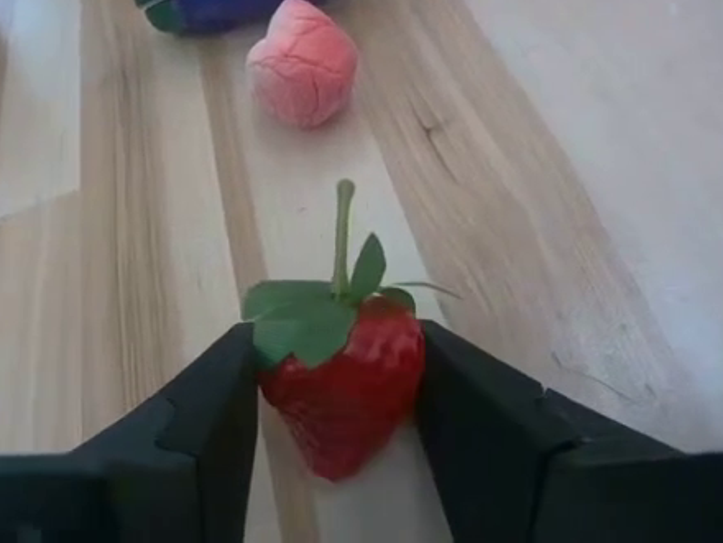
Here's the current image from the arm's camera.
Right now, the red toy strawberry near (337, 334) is 17 millimeters from the gripper tips.
